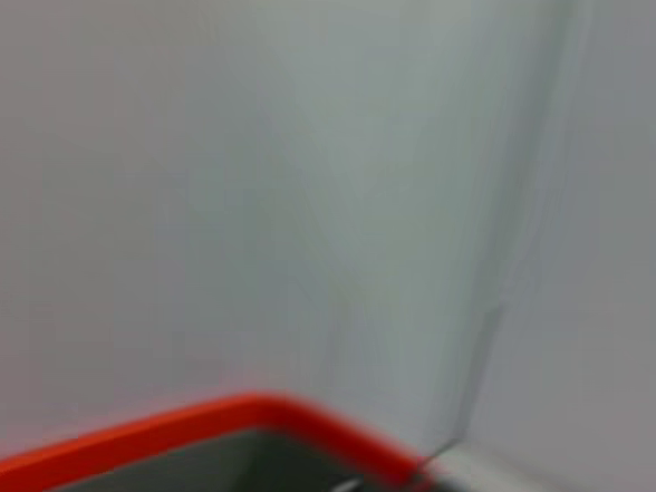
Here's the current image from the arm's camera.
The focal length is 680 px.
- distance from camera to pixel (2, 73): 30 cm.
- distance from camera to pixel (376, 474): 48 cm.
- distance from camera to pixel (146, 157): 38 cm.
